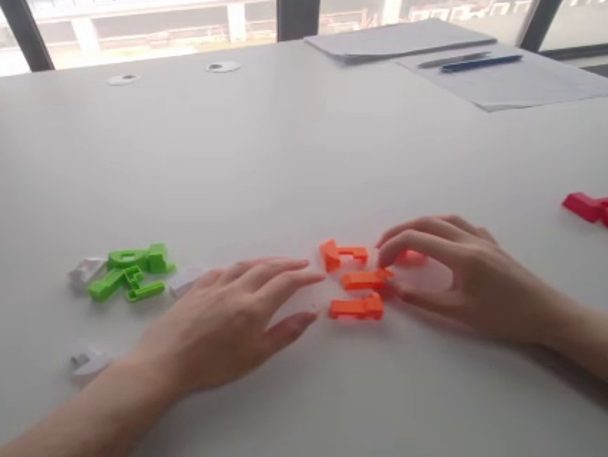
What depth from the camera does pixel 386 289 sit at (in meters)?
0.362

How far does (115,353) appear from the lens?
0.979 ft

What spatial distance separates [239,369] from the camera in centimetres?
29.1

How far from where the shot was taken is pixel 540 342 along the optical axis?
32.3 centimetres

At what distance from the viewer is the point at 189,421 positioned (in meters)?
0.278

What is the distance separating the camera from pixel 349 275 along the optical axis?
0.377 metres

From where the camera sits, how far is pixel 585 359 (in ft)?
1.025

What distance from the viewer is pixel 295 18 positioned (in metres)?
1.259
